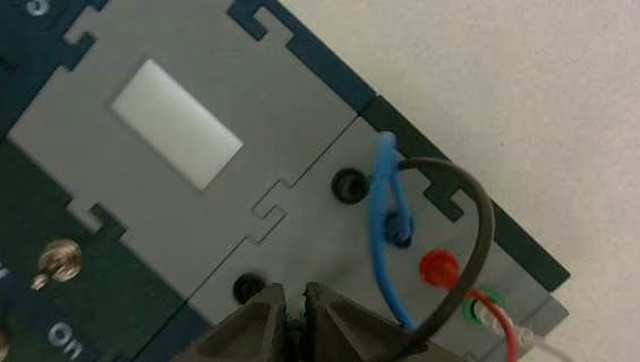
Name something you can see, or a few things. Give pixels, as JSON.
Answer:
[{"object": "black socket", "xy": [248, 289]}, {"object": "black wire", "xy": [467, 274]}]

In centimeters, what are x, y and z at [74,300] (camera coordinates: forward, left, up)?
(18.8, 10.2, -5.0)

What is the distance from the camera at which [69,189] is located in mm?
185

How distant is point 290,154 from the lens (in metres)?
0.18

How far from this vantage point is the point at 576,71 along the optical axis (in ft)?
0.89

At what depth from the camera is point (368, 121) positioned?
0.602 ft

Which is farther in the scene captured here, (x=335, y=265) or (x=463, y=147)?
(x=463, y=147)

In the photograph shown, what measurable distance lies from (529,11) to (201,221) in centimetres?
20.3

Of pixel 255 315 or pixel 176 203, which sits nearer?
pixel 255 315

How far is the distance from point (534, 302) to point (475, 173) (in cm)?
10.0

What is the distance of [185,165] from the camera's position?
0.605 ft

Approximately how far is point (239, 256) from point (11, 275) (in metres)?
0.10

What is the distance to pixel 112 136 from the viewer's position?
0.18m

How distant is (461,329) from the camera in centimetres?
18.9

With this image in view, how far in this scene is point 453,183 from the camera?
0.608 ft

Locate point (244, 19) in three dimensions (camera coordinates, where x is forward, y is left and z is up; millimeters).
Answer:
(181, 29, 60)

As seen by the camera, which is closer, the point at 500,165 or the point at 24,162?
the point at 24,162

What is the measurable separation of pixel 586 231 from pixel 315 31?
18.3cm
